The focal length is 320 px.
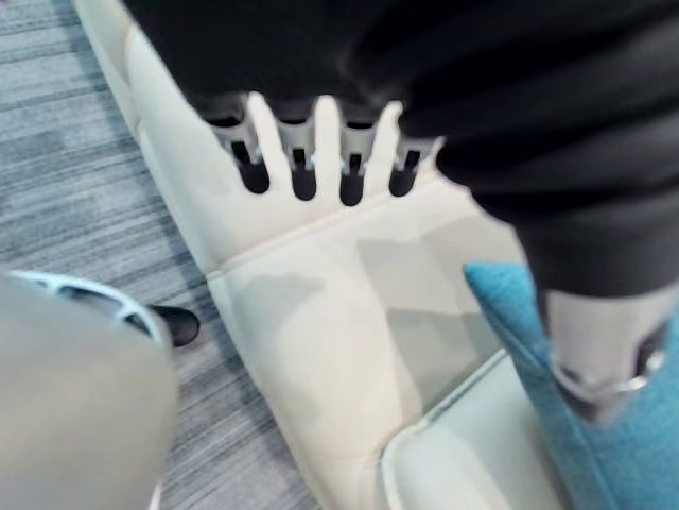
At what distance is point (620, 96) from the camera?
0.146 ft

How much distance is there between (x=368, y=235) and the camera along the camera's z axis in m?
0.279

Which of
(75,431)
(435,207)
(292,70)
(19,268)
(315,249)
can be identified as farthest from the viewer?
(19,268)

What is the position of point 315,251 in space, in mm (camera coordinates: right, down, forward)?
(-27, -12, 264)

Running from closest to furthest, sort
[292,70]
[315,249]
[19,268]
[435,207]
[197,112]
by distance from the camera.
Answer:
[292,70], [197,112], [315,249], [435,207], [19,268]

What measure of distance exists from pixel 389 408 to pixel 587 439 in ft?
0.511

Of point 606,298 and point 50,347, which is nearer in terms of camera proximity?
point 606,298

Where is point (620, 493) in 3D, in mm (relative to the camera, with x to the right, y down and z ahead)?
(129, 108, 152)

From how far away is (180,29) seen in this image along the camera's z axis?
0.055m

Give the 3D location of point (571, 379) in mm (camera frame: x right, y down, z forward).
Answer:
(65, 34, 95)

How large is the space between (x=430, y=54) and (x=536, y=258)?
0.048 meters

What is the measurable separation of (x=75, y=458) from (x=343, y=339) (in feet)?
0.585

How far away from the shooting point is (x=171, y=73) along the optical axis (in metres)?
0.069

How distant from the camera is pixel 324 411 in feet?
0.923

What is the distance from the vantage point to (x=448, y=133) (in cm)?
6.5

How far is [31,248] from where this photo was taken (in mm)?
488

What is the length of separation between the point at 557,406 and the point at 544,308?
0.114 meters

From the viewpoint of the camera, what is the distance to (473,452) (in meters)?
0.252

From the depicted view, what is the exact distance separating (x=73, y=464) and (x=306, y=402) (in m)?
0.177

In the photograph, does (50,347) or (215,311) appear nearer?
(50,347)

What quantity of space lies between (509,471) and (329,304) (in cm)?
18.4

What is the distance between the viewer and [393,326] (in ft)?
0.934
